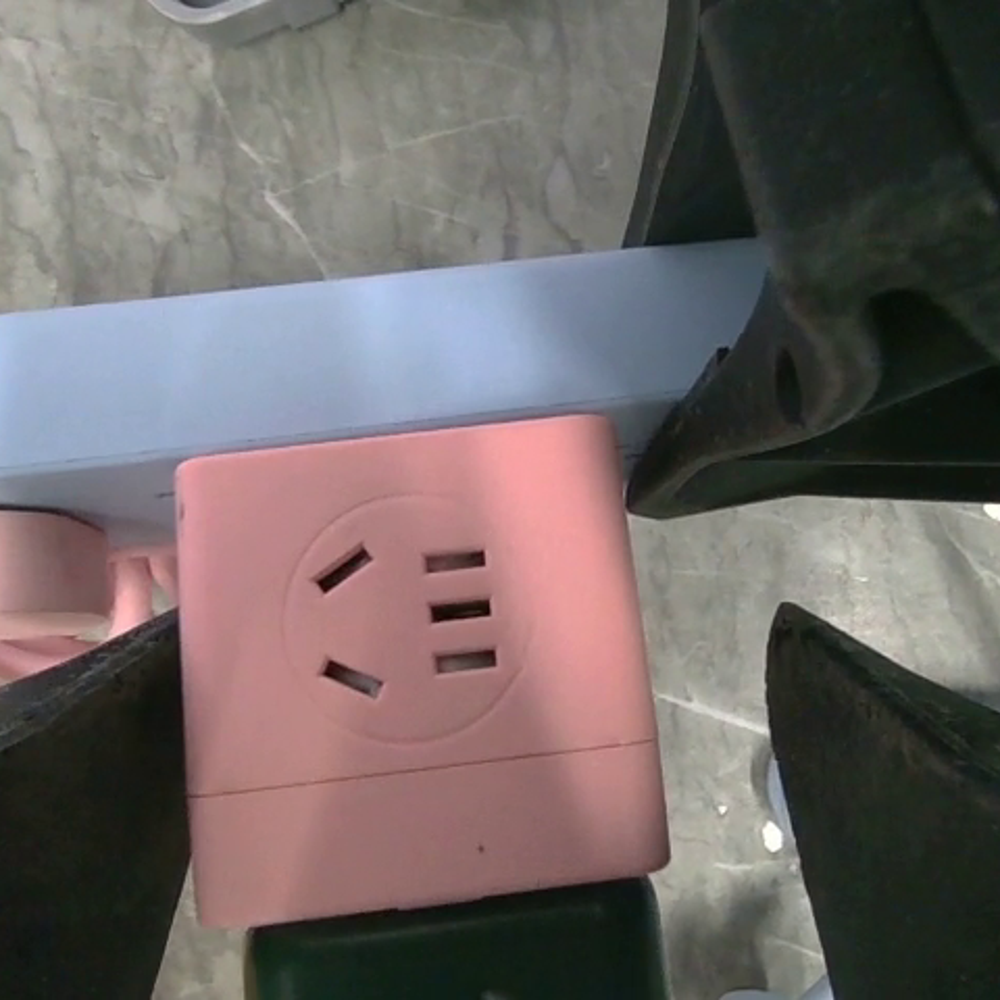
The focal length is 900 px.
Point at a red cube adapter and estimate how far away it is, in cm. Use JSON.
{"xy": [426, 765], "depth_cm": 10.8}
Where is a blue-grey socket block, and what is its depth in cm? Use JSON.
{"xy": [44, 407], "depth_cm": 12.4}
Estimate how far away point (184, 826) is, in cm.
12.2
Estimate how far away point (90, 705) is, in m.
0.10
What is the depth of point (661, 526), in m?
0.24
